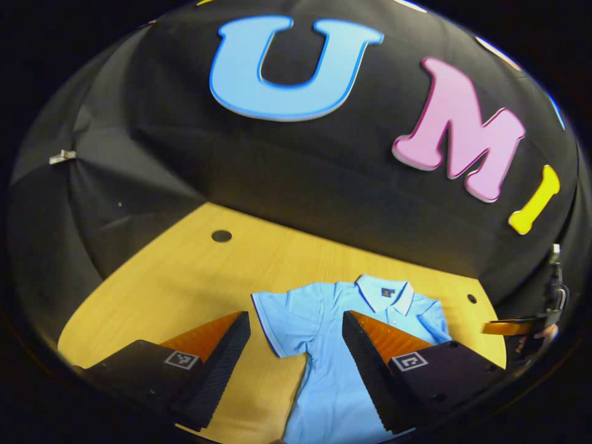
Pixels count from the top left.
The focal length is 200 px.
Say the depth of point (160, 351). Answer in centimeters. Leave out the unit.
5.9

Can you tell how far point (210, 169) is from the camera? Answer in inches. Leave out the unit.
16.9

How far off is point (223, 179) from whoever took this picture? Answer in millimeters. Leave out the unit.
444

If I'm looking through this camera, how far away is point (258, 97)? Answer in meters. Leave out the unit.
0.286

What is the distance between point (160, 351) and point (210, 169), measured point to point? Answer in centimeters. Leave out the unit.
44.9

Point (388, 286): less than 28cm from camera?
No.

